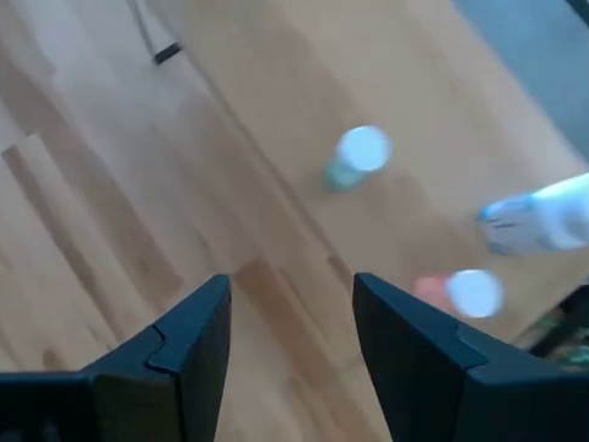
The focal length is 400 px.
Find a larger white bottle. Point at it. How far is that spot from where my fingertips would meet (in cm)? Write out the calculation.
Where the fingertips would meet: pixel (299, 289), depth ≈ 10.9 cm
Larger white bottle: pixel (584, 213), depth ≈ 20.5 cm
Ahead = object depth − fingertip depth = 20.5 − 10.9 = 9.6 cm
Right of the fingertips ≈ 15.8 cm
Down from the fingertips ≈ -2.3 cm
Distance = √(ahead² + right² + down²) = √(9.6² + 15.8² + (-2.3)²) = 18.6 cm
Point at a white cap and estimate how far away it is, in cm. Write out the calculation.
Location: (475, 289)
Opposite edges: (447, 293), (502, 293)
Span in pixels = 502 − 447 = 55 px
Real span ≈ 3.0 cm
Distance = focal length × real span / span in pixels = 400 × 3.0 / 55 = 21.8 cm
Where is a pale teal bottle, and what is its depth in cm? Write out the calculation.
Location: (363, 154)
Opposite edges: (341, 138), (367, 176)
Span in pixels = √((367 − 341)² + (176 − 138)²) = 46 px
Real span ≈ 2.6 cm
Distance = focal length × real span / span in pixels = 400 × 2.6 / 46 = 22.6 cm
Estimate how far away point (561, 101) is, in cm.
135.1
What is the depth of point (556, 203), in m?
0.22
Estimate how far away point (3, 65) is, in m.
0.43
